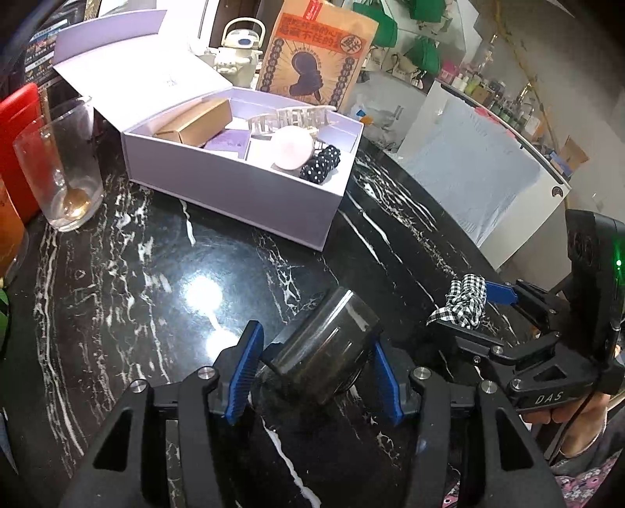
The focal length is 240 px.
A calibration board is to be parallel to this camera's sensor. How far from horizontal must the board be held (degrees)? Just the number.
42

